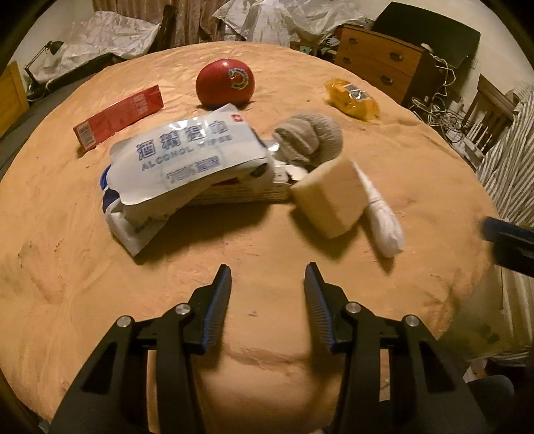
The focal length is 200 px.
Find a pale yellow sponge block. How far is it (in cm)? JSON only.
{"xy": [330, 195], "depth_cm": 11.7}
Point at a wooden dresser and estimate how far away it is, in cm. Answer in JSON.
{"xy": [403, 69], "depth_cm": 73.0}
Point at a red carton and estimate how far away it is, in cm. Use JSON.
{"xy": [147, 101], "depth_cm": 19.9}
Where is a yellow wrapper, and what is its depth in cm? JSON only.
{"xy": [349, 98], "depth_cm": 24.6}
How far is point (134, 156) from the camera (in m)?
0.091
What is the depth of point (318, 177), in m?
0.116
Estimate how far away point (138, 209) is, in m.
0.098
